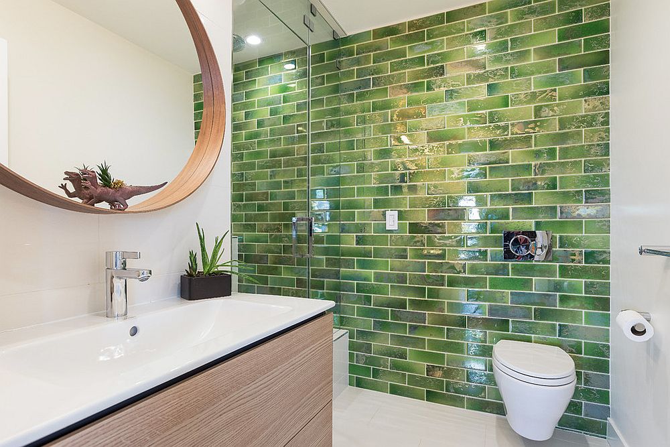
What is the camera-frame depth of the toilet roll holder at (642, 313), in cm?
158.6
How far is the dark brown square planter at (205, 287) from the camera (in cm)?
141.4
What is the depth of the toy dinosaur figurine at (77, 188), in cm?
106.8
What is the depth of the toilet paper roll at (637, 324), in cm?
153.3
